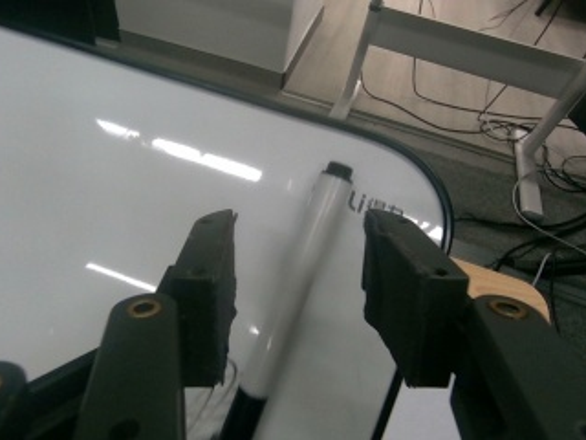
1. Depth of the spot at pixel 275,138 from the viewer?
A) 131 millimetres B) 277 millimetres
A
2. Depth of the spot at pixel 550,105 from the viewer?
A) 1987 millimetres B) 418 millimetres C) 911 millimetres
A
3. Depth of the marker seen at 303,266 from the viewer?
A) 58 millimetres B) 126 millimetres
B
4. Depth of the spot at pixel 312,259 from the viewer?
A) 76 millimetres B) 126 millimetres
B
